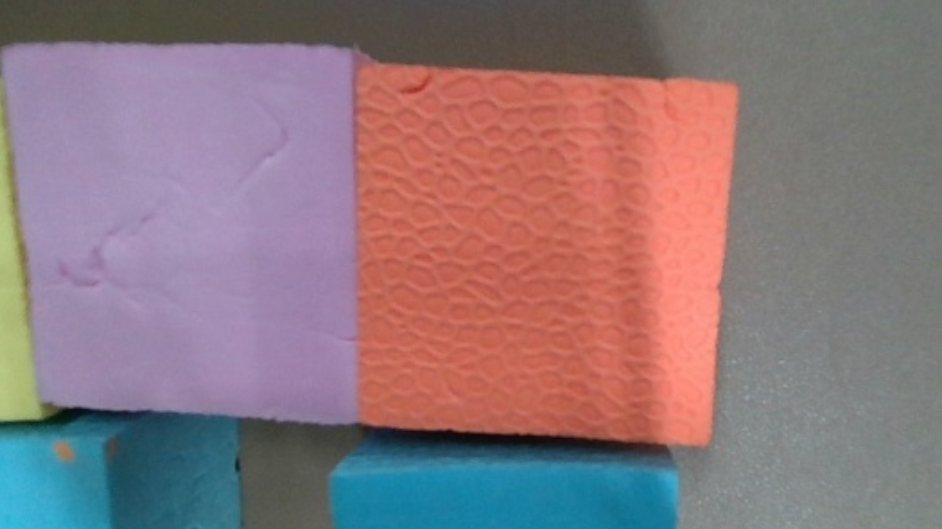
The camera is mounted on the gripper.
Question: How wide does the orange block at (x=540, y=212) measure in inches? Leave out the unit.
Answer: 2.3

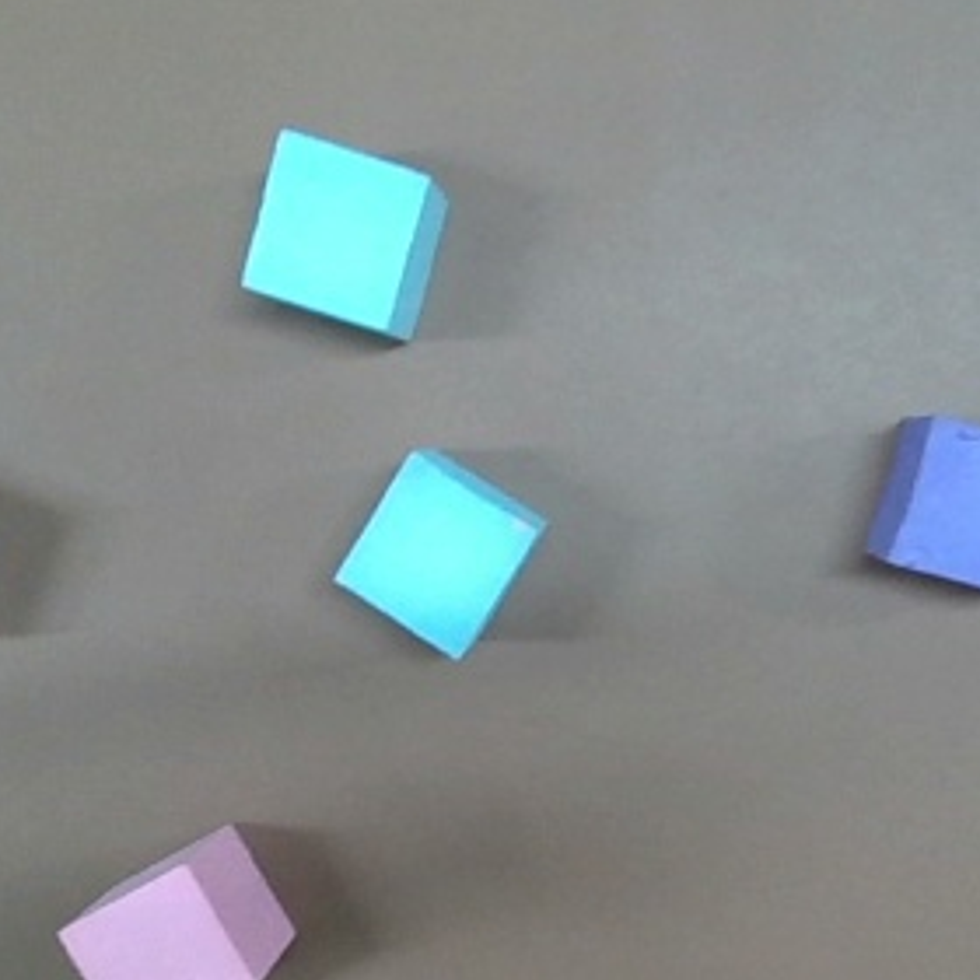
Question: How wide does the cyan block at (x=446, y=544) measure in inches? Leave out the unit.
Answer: 2.3

